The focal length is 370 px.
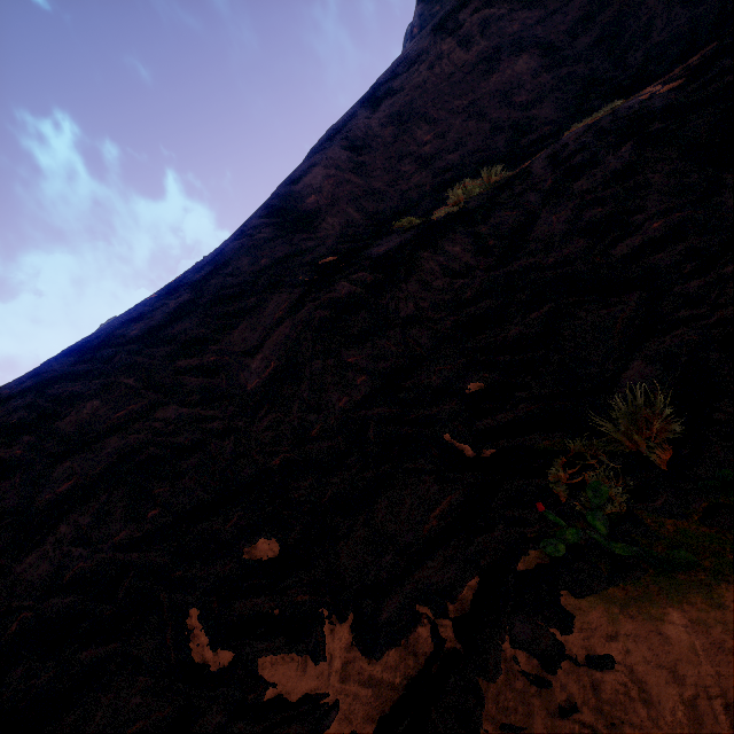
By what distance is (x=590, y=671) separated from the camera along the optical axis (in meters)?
2.15

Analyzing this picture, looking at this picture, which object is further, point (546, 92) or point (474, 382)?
point (546, 92)

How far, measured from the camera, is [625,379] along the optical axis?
12.7 ft

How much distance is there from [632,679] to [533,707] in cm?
57

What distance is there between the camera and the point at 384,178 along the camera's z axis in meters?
9.91

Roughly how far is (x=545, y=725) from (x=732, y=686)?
3.12ft

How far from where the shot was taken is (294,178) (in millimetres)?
10086

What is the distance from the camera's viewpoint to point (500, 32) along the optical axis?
10.1 meters

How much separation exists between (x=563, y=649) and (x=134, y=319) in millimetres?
8892

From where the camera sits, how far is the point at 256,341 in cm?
620

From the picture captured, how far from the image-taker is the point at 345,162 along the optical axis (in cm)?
1009

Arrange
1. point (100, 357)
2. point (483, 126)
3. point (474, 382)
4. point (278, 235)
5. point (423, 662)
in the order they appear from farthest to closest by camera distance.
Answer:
point (483, 126) → point (278, 235) → point (100, 357) → point (474, 382) → point (423, 662)

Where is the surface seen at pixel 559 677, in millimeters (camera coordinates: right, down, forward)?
(1142, 1844, 2182)

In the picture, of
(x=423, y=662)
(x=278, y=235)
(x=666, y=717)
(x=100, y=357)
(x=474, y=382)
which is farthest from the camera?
(x=278, y=235)

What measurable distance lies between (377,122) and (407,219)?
501cm

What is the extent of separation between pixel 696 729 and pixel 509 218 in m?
6.20

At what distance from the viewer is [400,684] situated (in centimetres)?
246

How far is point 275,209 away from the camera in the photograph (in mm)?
9508

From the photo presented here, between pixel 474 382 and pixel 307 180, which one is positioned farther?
pixel 307 180

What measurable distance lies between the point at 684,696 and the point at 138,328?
878 centimetres

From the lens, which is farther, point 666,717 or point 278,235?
point 278,235

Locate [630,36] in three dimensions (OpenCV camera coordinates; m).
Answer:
(6.35, -7.98, 8.85)

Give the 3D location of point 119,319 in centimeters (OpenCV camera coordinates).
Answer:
(-568, -109, 843)
